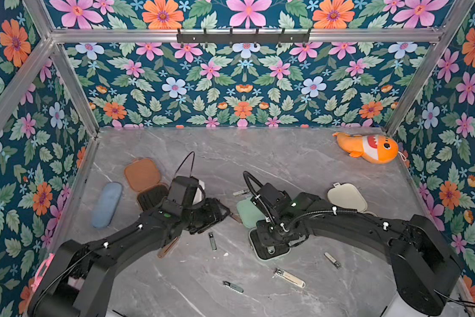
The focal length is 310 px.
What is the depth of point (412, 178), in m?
1.138
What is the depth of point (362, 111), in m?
1.208
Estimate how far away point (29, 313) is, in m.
0.448
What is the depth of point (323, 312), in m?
0.813
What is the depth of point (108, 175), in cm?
109.1
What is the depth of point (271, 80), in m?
1.099
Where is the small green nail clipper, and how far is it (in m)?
(234, 287), 0.851 m
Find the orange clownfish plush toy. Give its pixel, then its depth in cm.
(374, 147), 105.7 cm
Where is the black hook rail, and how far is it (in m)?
(230, 38), 0.940 m
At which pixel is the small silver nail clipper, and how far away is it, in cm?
(333, 260), 89.2 cm
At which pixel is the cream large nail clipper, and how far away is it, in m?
(281, 273), 0.867 m
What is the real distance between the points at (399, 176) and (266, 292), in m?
0.633
